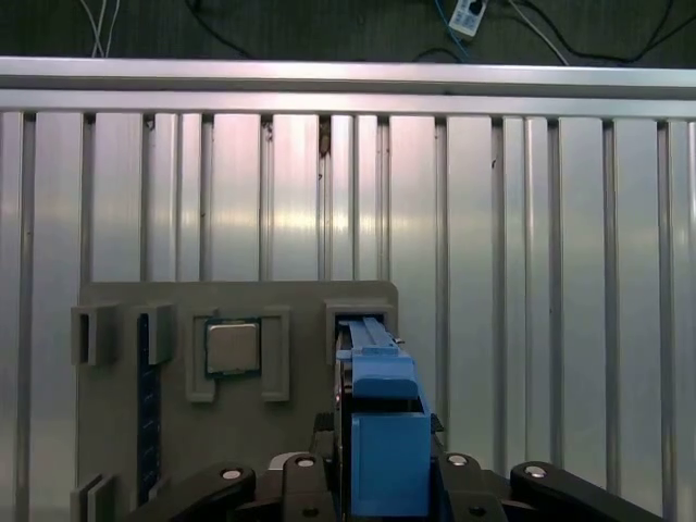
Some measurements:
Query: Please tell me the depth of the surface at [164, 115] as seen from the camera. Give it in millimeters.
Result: Around 292 mm.
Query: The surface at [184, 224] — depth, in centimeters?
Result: I'd estimate 29 cm.
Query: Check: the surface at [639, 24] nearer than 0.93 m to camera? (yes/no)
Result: No.
